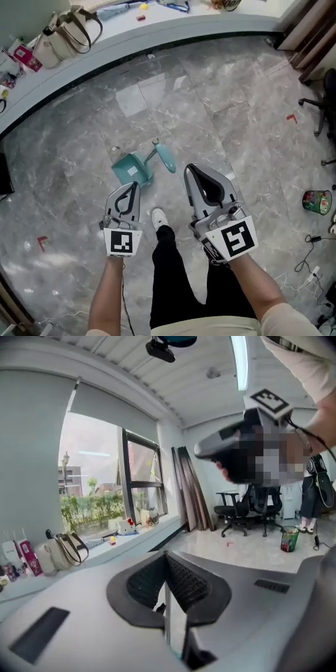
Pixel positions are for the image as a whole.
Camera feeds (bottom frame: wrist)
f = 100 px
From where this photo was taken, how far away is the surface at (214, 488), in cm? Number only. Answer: 257.1
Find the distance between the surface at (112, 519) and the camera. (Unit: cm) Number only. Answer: 128.5
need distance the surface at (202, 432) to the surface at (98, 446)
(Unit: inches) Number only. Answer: 107.8
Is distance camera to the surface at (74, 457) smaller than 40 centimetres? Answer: no
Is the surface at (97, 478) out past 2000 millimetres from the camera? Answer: no
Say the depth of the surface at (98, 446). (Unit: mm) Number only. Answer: 1096
